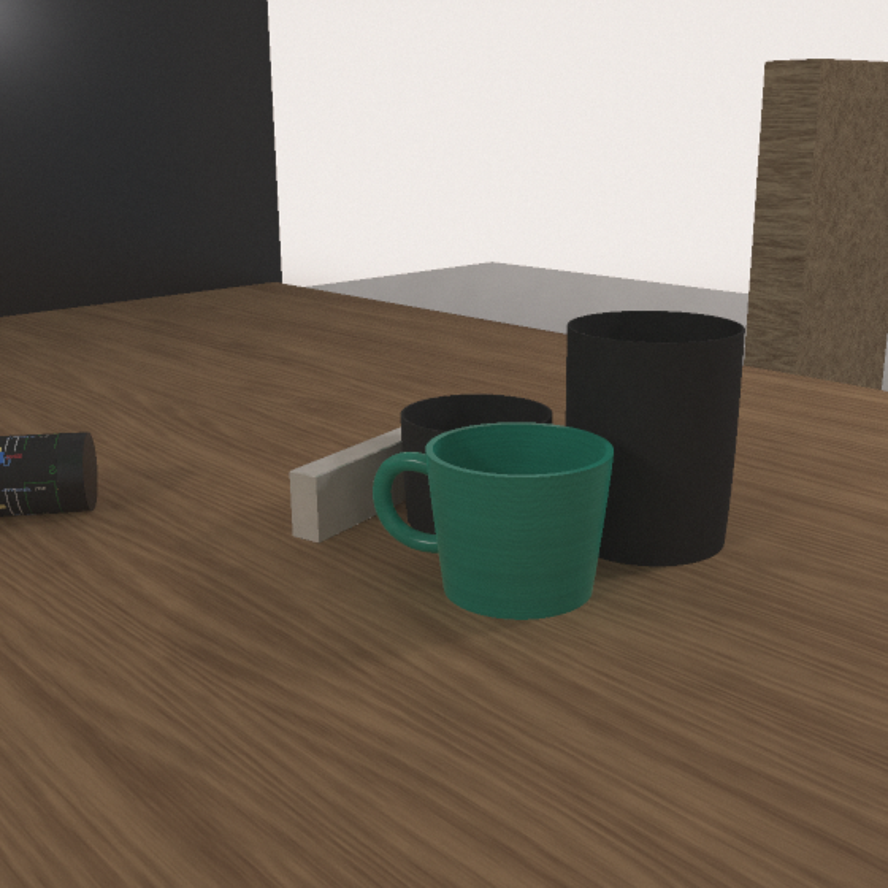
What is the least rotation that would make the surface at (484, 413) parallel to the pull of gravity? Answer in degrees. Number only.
1
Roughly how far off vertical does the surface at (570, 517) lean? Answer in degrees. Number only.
6
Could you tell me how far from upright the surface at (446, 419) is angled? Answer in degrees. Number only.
1
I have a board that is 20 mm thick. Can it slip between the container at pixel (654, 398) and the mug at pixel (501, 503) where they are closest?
No.
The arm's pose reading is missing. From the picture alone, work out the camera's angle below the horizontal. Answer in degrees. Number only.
17
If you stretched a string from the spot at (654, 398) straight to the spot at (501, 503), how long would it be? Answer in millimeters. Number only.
109
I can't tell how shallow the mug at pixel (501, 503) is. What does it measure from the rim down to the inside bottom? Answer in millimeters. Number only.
73
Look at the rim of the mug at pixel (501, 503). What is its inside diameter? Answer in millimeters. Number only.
86
